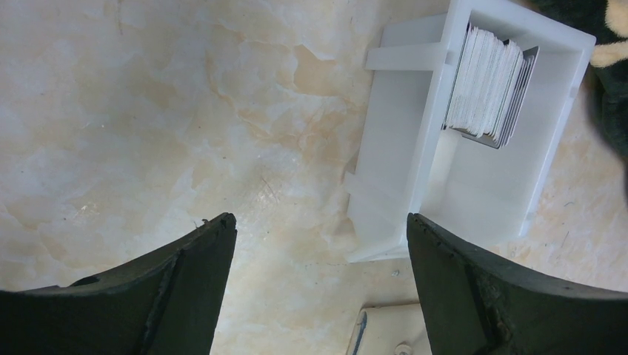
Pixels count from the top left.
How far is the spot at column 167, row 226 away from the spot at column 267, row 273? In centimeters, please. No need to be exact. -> They're about 8cm apart.
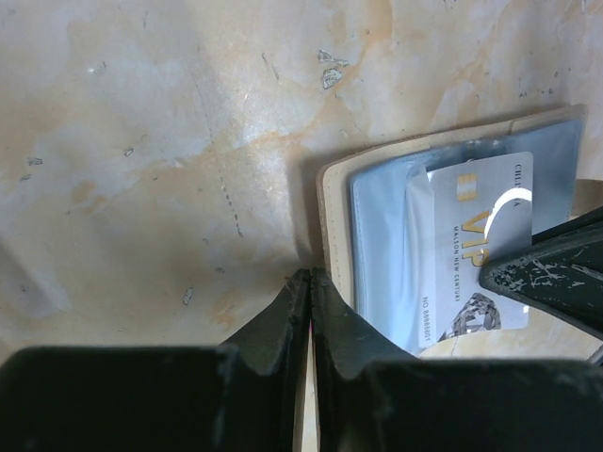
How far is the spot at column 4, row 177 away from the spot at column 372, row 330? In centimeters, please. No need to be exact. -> They're about 10cm apart.
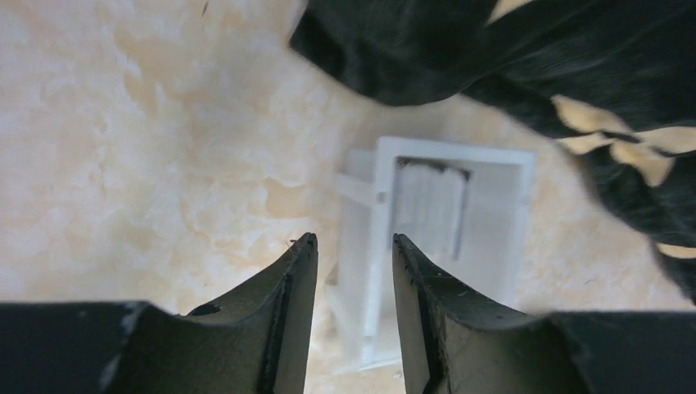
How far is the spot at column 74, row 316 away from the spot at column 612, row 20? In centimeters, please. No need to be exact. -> They're about 25cm apart.
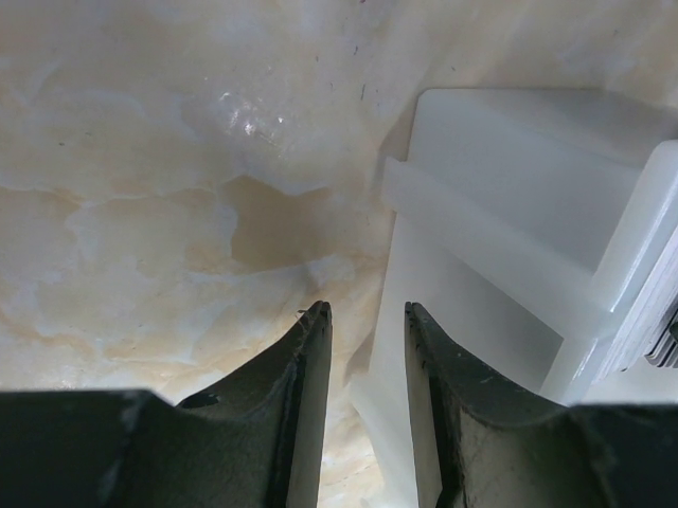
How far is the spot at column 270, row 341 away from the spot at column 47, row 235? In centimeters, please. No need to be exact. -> They're about 7cm apart.
